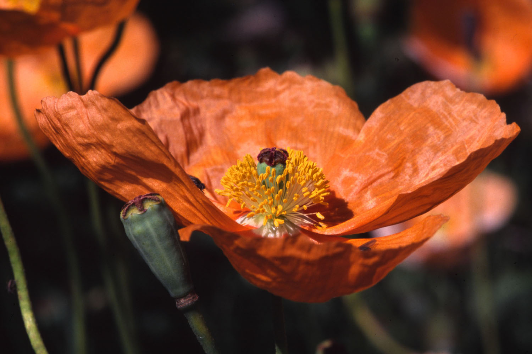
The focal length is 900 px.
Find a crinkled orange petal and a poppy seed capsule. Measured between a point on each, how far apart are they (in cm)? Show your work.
Crinkled orange petal: pixel (317, 260), depth ≈ 11.5 cm
Poppy seed capsule: pixel (157, 242), depth ≈ 11.4 cm
Difference across the image ≈ 2.0 cm
Depth difference = 11.5 − 11.4 = 0.1 cm
Distance = √(difference across the image² + depth difference²) = √(2.0² + 0.1²) = 2.0 cm
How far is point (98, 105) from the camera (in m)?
0.125
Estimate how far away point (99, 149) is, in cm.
12.8
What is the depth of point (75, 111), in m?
0.126
